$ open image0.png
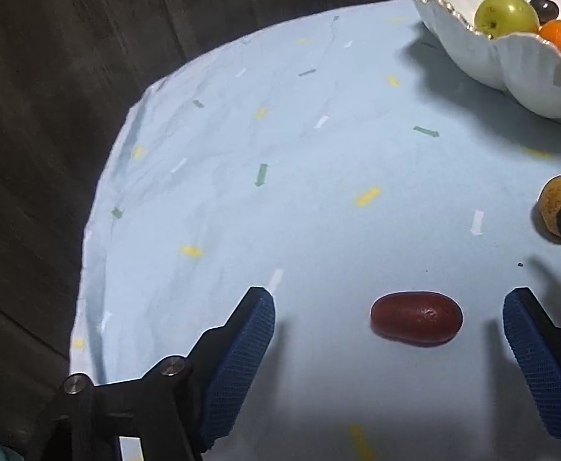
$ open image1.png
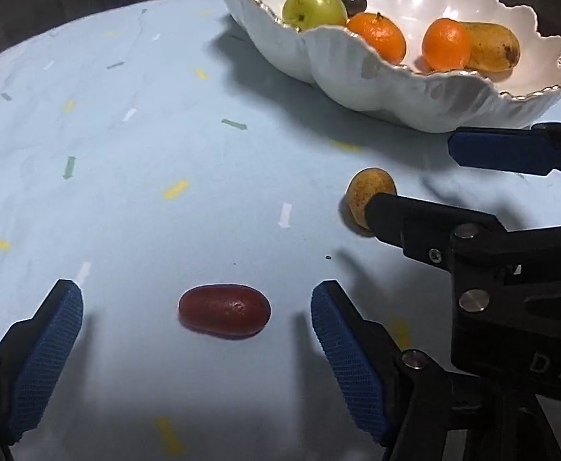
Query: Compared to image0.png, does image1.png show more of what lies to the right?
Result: yes
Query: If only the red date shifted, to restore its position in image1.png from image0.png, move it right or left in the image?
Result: left
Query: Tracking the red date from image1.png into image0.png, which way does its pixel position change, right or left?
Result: right
